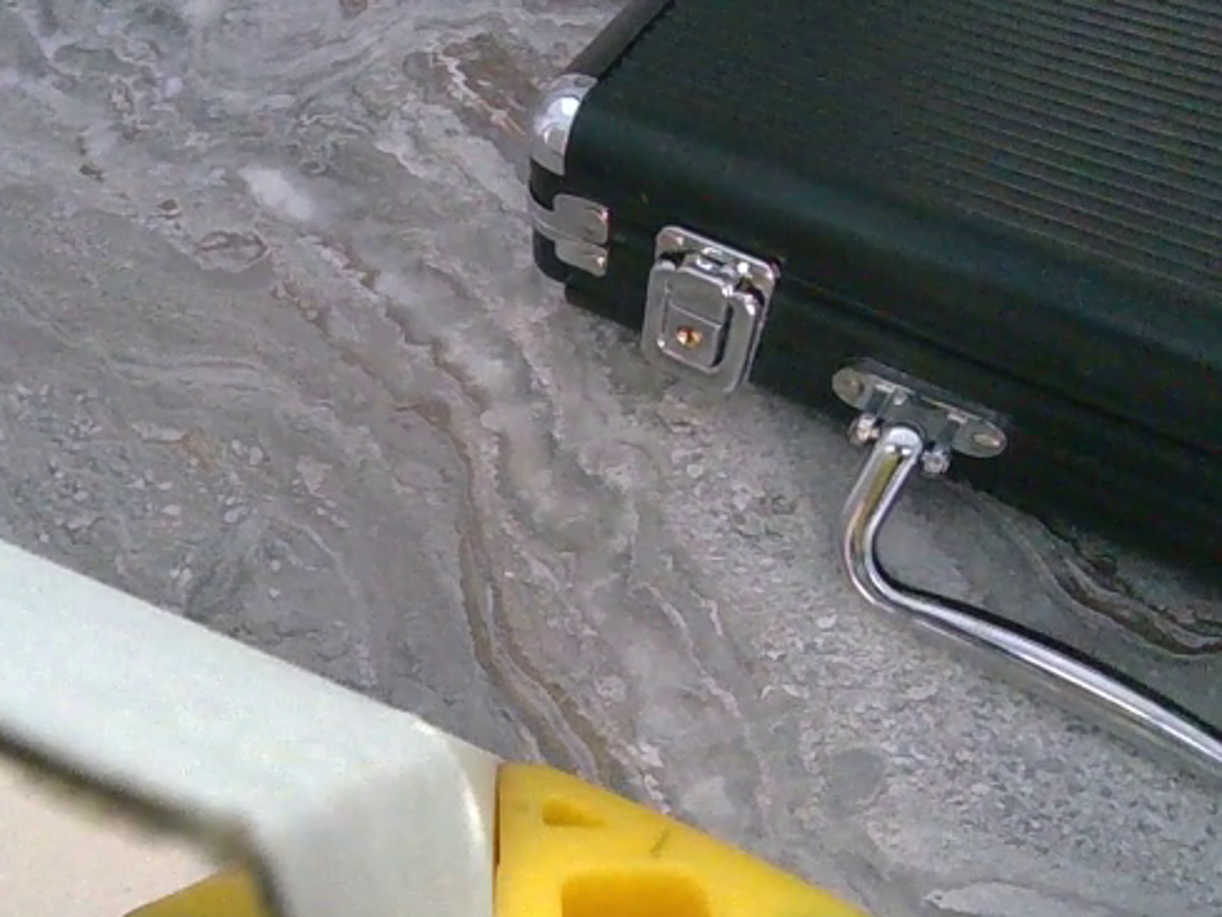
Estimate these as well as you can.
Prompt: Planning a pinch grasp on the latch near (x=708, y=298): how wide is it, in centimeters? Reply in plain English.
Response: The real-world width of the latch near (x=708, y=298) is close to 2.6 centimeters.

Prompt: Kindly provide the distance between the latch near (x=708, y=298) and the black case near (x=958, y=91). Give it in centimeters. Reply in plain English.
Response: The latch near (x=708, y=298) and the black case near (x=958, y=91) sit about 6.8 centimeters from each other.

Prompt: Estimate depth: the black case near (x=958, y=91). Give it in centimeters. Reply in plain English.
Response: The photo places the black case near (x=958, y=91) at a depth of 20.3 centimeters.

